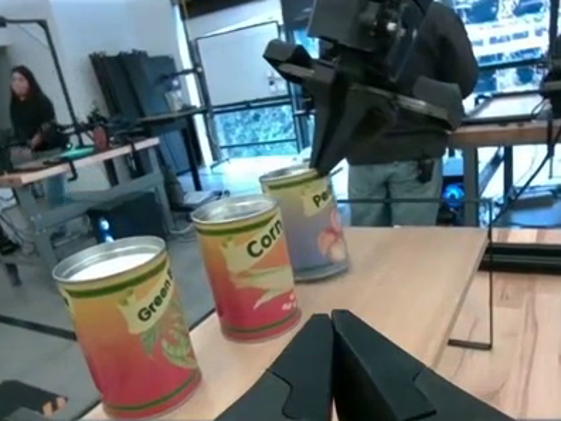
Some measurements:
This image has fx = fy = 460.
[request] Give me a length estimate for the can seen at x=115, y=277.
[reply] The longest visible dimension of the can seen at x=115, y=277 is 11.2 cm.
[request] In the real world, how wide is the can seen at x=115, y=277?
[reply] The estimated width of the can seen at x=115, y=277 is 6.0 cm.
